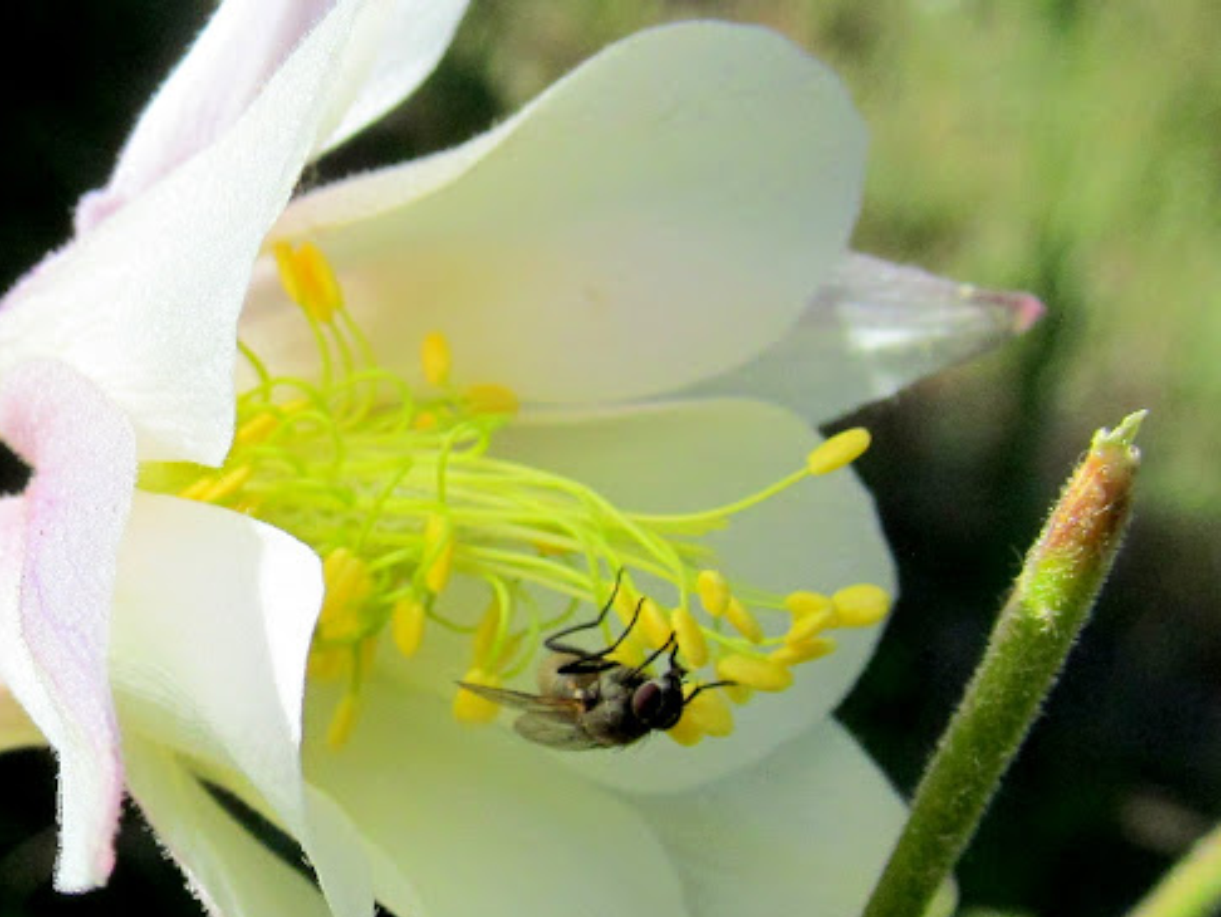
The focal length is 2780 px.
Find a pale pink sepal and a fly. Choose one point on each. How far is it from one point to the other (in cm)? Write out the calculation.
Pale pink sepal: at (61, 594), depth ≈ 7.0 cm
Fly: at (596, 692), depth ≈ 8.7 cm
Offset in the image plane ≈ 1.5 cm
Depth offset = 8.7 − 7.0 = 1.7 cm
Total distance = √(offset in the image plane² + depth offset²) = √(1.5² + 1.7²) = 2.3 cm
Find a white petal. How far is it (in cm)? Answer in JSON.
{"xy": [604, 224], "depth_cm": 9.1}
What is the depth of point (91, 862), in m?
0.07
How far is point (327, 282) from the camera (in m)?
0.09
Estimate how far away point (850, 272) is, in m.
0.09
